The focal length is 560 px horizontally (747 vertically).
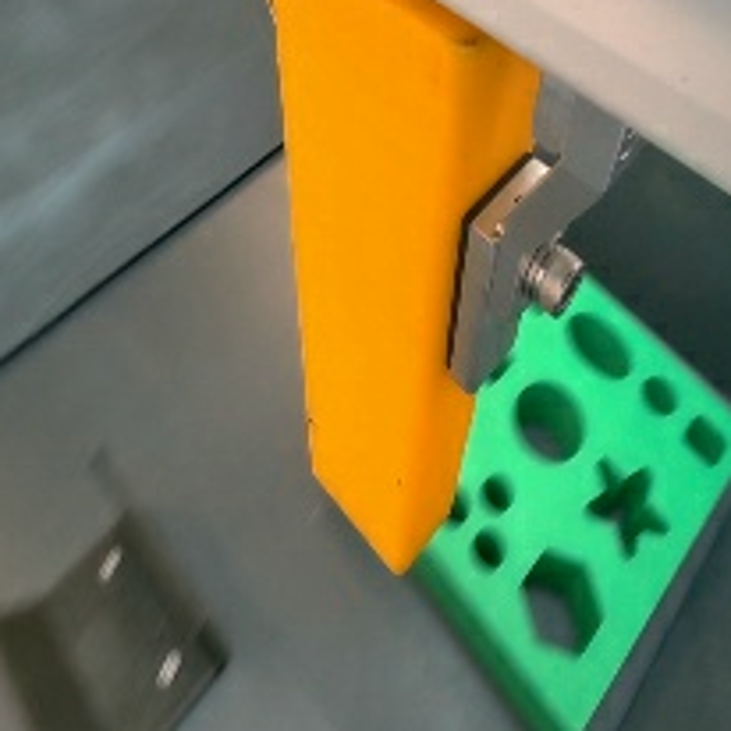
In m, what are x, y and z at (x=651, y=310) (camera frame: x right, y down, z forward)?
(0.260, -0.037, 0.497)

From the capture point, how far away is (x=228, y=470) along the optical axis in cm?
44.3

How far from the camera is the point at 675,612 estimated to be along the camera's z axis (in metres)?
0.40

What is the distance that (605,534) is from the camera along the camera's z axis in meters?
0.37

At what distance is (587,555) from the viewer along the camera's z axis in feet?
1.19

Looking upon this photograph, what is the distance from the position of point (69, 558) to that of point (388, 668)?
244mm

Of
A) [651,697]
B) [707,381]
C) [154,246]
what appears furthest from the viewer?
[154,246]

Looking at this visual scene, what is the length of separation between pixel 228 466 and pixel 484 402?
0.671 feet

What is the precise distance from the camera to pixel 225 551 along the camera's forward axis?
414mm

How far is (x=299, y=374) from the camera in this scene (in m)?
0.48

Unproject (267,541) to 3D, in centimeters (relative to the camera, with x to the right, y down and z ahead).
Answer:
(-7.4, 10.0, 41.8)

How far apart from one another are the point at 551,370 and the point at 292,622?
0.787ft

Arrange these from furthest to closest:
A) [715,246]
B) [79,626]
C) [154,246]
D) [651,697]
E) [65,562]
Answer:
[154,246], [715,246], [65,562], [79,626], [651,697]

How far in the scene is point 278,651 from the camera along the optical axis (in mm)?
384

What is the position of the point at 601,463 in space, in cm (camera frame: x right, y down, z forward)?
(17.1, 5.3, 39.5)

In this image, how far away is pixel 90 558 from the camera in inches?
15.90

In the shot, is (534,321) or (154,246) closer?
(534,321)

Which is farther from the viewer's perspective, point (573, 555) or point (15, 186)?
point (15, 186)

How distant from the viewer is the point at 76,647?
0.38 meters

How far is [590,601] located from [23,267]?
19.71 inches

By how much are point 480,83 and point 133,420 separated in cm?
43.0

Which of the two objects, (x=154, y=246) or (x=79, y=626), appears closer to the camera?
(x=79, y=626)

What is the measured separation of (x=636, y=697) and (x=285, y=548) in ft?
0.85
